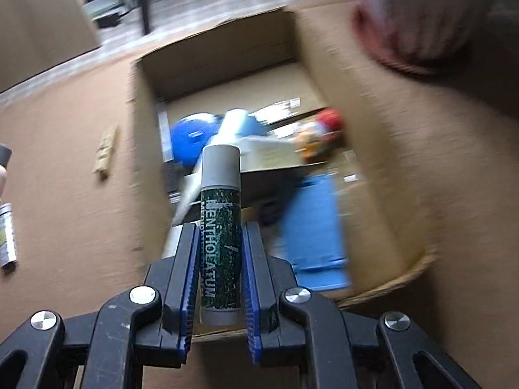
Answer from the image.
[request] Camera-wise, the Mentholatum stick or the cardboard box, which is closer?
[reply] Mentholatum stick
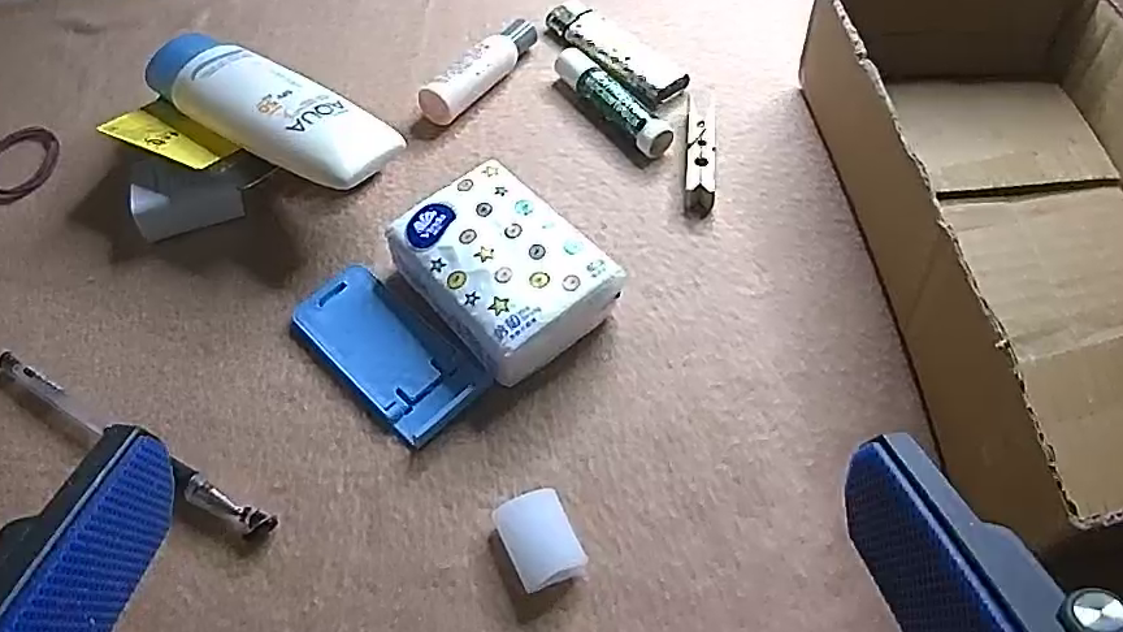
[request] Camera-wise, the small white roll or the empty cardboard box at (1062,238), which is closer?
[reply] small white roll
